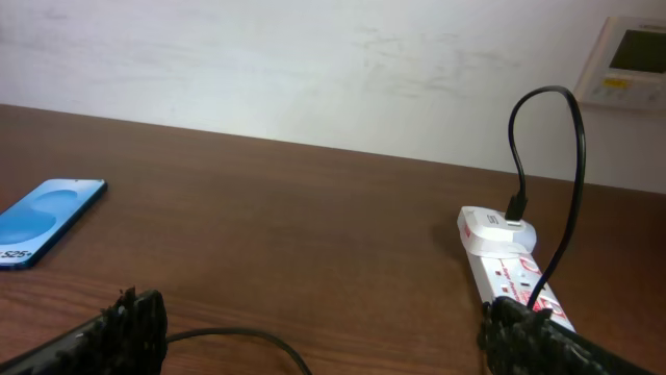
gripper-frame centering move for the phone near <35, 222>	left 314 millimeters; down 111 millimeters
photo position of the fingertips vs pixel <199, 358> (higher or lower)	higher
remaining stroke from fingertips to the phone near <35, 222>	233 millimeters
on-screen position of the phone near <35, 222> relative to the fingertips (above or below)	above
